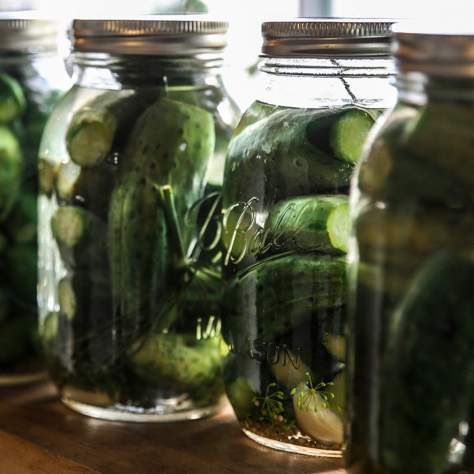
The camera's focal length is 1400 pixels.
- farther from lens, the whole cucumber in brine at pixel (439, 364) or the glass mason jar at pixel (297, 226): the glass mason jar
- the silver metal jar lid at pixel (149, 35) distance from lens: 24.1 inches
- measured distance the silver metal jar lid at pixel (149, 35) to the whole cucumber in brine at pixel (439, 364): 8.1 inches
